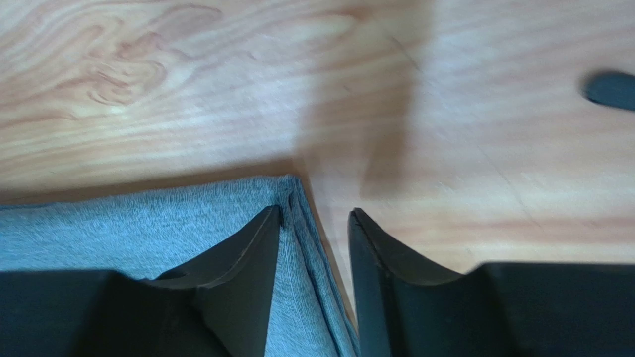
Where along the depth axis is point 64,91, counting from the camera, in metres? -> Roughly 0.156 m from the viewpoint.
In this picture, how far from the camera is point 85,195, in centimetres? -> The depth is 19.7 cm.
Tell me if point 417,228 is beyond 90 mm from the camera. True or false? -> true
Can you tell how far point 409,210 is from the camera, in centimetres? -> About 15.9 cm from the camera.
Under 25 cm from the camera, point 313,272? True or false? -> true
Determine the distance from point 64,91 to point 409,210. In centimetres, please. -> They're about 18.0 cm apart.
